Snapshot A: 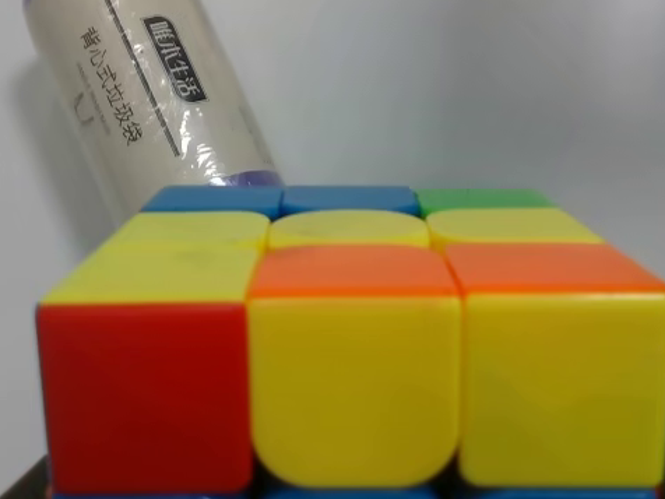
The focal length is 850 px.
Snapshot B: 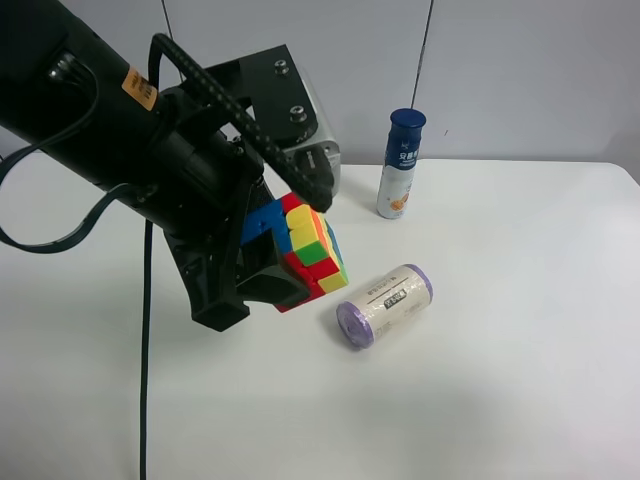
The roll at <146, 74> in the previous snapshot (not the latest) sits 27 cm from the camera.
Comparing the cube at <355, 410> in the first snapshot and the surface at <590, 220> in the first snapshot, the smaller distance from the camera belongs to the cube at <355, 410> in the first snapshot.
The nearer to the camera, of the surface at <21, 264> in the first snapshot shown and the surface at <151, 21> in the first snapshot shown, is the surface at <151, 21> in the first snapshot shown.
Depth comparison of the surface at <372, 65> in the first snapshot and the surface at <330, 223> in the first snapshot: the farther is the surface at <372, 65> in the first snapshot.
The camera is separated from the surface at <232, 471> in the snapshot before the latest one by 7 cm.
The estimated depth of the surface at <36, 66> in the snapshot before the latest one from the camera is 35 cm.
